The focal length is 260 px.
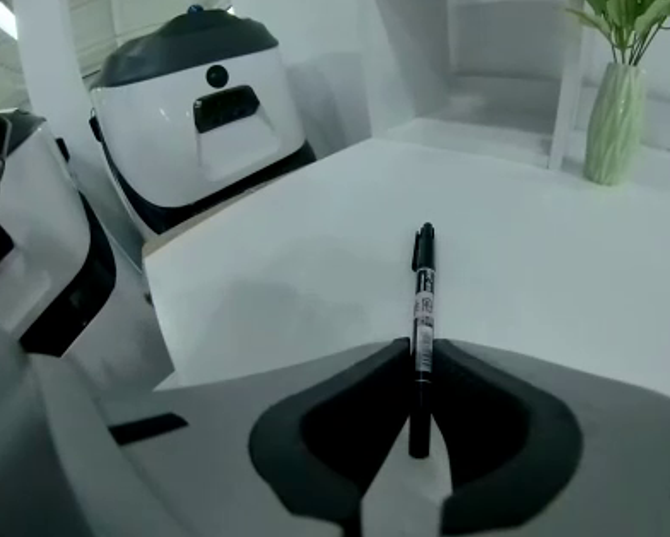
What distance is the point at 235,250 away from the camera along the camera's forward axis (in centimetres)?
24.9

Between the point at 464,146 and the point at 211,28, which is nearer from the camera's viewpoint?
the point at 464,146

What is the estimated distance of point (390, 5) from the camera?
25.8 cm

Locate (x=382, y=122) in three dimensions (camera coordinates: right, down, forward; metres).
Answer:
(0.067, -0.240, 0.377)

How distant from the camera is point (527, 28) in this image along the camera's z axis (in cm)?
24.2

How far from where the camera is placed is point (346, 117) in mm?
791

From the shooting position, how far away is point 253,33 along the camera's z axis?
1.740 feet

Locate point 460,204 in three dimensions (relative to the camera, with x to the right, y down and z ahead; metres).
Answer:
(0.114, -0.057, 0.211)

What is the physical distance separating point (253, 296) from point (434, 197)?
0.181m

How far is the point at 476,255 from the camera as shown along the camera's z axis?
0.166 meters

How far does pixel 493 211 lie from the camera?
0.191 metres

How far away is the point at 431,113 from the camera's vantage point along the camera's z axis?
0.417m

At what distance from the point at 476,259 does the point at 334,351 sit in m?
0.112

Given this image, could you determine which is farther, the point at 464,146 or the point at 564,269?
the point at 464,146

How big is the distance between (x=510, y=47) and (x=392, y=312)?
1.745ft

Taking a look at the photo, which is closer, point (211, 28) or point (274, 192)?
point (274, 192)

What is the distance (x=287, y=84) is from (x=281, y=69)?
0.050m
